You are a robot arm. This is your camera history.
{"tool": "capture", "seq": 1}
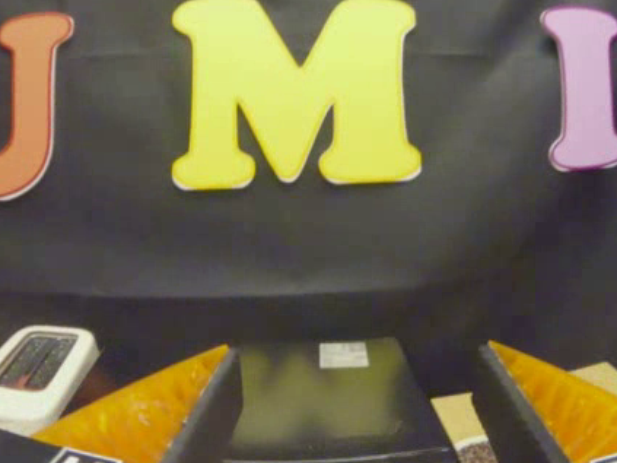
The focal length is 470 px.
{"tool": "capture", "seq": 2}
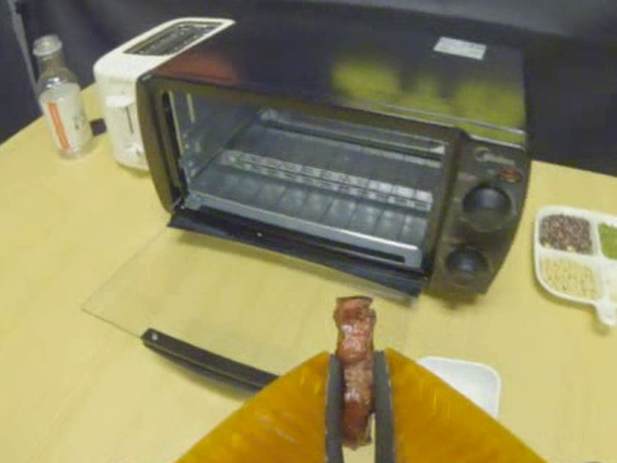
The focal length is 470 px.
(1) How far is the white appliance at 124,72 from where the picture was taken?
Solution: 18.9 in.
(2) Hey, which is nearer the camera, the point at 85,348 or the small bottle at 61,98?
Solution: The point at 85,348.
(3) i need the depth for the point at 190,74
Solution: 14.9 in.
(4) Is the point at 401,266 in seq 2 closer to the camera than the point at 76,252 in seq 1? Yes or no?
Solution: Yes.
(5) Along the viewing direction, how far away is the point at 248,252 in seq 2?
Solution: 18.8 in.
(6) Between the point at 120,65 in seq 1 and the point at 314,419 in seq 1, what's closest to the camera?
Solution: The point at 314,419 in seq 1.
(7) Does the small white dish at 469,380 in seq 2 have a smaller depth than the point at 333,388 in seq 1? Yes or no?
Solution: Yes.
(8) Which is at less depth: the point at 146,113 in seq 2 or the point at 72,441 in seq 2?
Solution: The point at 72,441 in seq 2.
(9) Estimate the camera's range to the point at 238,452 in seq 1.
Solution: 12.5 in.
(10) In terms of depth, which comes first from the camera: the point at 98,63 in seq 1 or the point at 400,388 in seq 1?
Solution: The point at 400,388 in seq 1.
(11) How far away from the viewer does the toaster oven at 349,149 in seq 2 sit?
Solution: 21.5 in.
